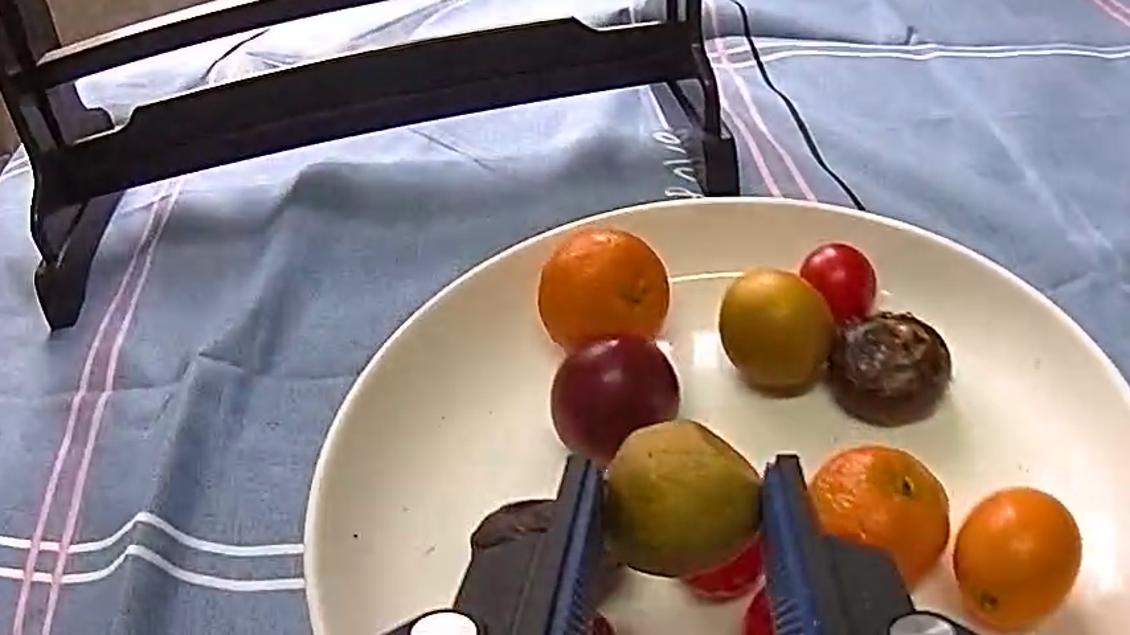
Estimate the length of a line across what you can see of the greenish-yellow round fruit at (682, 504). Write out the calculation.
Physical span ≈ 2.5 cm
Endpoints: (682, 420), (682, 578)
Span in pixels = 578 - 420 = 158 px
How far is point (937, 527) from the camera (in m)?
0.21
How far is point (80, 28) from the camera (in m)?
0.90
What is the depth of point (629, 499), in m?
0.12
